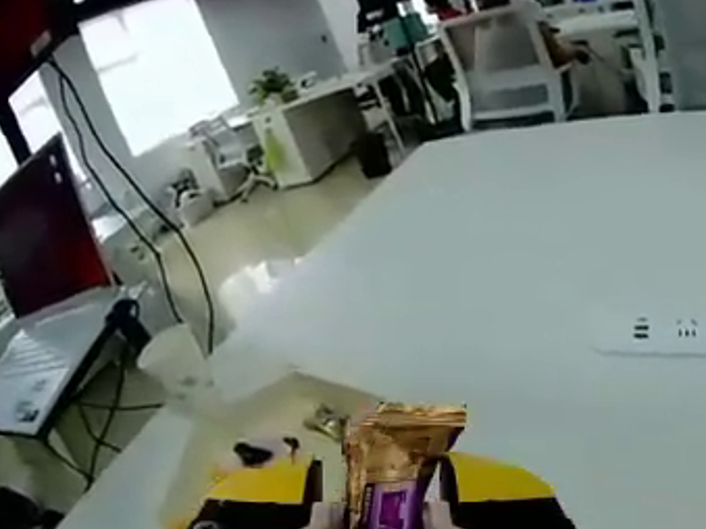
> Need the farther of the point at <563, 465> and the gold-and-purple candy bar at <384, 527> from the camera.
My answer is the point at <563, 465>.
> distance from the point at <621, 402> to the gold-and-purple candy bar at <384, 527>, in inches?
Close to 10.3 inches.
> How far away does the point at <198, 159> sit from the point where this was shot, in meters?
4.385 meters or so.
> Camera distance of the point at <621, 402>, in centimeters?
27.0 centimeters from the camera.
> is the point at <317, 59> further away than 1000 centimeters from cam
Nope
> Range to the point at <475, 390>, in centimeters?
Approximately 34.6 centimeters.
